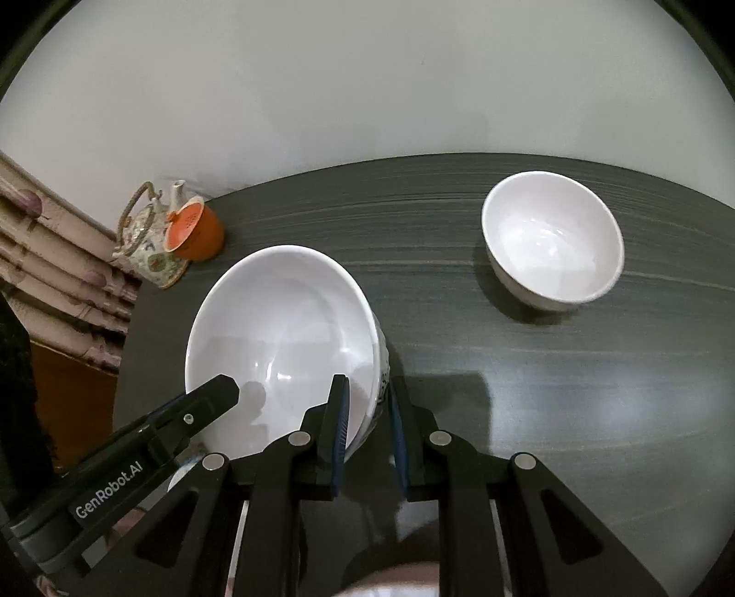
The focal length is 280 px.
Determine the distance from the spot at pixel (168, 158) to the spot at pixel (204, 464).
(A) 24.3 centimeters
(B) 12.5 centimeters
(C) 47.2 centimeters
C
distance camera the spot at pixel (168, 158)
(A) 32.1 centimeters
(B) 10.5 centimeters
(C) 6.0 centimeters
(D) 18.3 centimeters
A
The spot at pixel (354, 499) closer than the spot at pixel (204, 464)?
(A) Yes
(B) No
B
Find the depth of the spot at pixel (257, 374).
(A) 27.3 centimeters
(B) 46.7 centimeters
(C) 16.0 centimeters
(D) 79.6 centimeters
C
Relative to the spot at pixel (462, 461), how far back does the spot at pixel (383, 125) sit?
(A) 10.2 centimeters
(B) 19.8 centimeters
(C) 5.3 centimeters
B
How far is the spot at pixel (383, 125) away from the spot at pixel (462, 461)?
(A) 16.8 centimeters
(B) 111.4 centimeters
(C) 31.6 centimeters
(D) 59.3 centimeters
C
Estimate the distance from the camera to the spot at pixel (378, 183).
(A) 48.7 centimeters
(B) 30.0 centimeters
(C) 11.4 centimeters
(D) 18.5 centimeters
B
